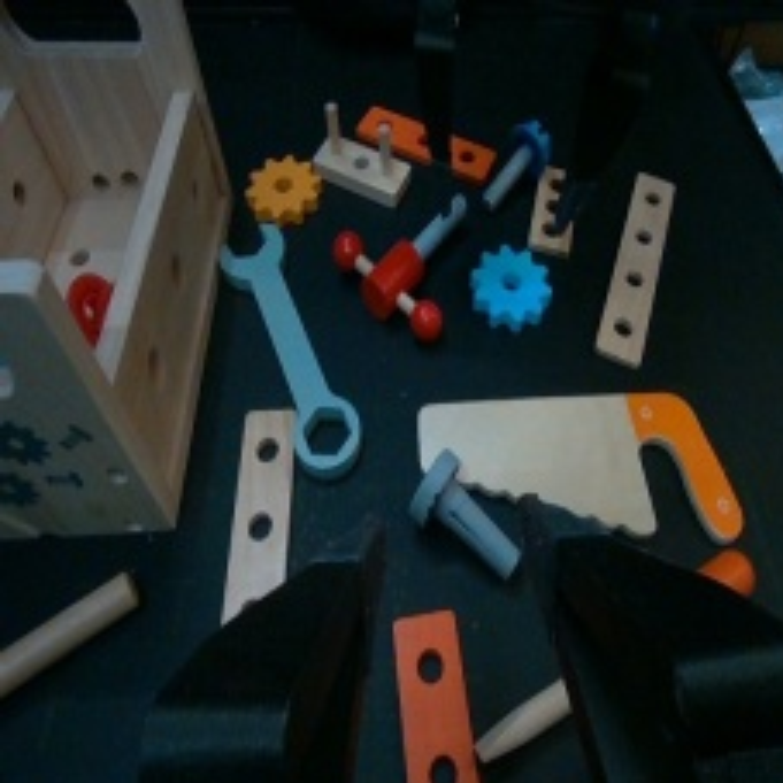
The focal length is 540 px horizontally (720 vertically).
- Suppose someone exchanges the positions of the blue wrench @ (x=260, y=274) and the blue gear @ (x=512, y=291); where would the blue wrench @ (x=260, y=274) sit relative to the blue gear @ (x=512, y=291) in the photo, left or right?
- right
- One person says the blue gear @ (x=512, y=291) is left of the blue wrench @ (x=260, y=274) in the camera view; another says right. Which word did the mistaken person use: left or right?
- left
